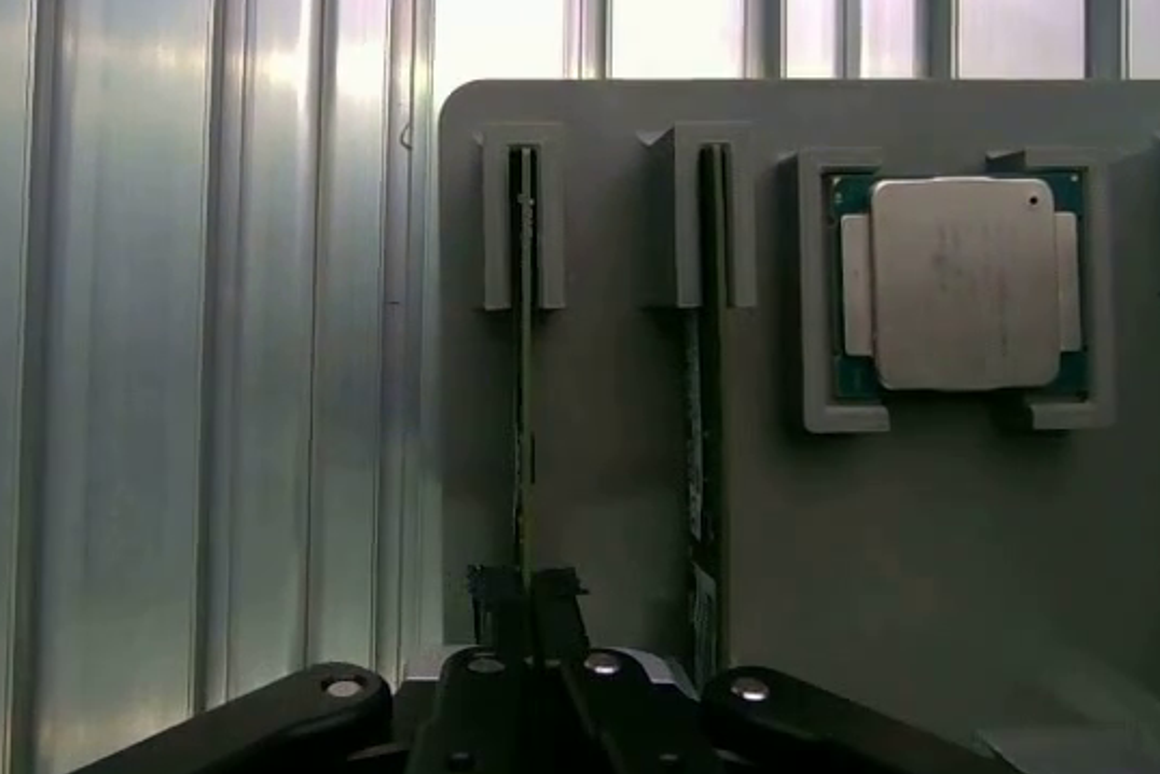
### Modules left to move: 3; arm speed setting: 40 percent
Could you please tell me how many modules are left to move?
3 modules

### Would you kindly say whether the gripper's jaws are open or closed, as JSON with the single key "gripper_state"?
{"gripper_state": "closed"}

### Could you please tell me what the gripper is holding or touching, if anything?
A thin upright circuit board

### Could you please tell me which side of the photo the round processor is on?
The processor is actually square rather than round, and it is on the right side of the photo.

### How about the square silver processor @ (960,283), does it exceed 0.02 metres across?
yes

